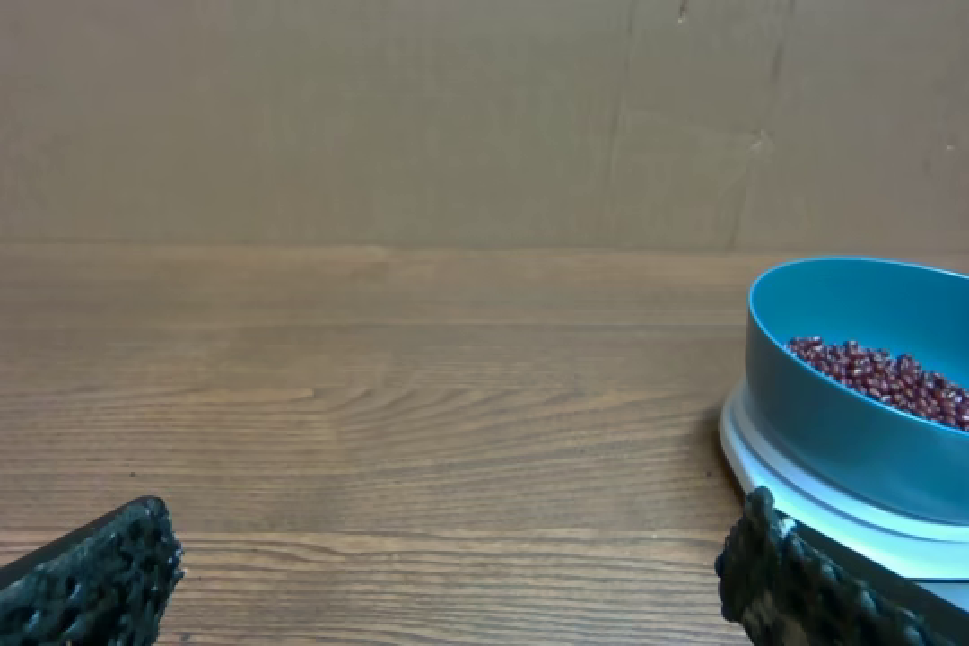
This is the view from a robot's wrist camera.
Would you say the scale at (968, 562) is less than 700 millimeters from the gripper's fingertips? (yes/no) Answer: yes
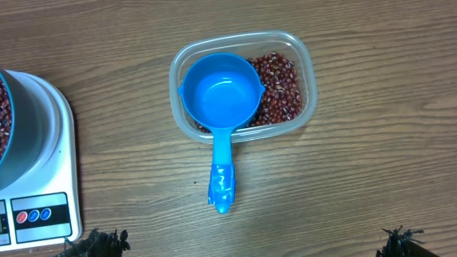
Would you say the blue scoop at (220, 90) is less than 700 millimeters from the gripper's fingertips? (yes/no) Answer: yes
